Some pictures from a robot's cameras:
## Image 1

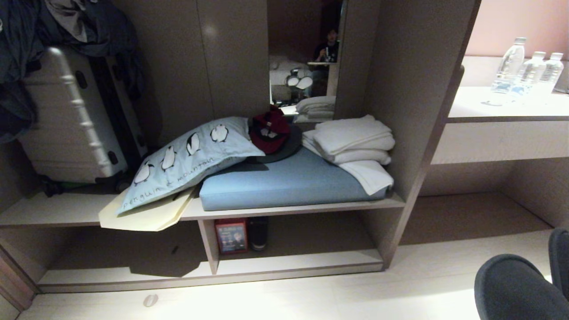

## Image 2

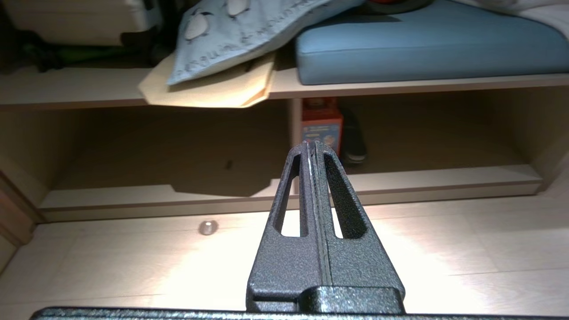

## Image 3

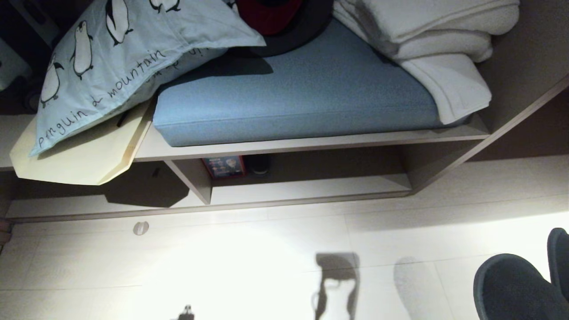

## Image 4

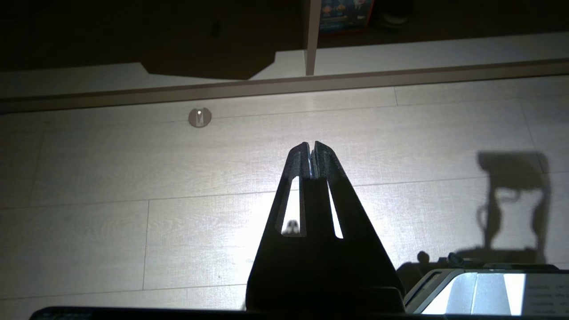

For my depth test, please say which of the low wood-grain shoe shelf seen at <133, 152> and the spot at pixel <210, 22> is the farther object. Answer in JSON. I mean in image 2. {"answer": "low wood-grain shoe shelf seen at <133, 152>"}
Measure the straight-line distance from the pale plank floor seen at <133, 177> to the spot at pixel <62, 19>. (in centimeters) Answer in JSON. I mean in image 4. {"answer_cm": 46.0}
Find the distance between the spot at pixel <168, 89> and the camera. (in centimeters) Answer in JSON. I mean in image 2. {"answer_cm": 66.3}
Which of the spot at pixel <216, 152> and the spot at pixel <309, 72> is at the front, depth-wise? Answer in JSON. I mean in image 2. {"answer": "spot at pixel <309, 72>"}
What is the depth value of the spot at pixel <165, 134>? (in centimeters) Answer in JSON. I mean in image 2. {"answer_cm": 114.9}
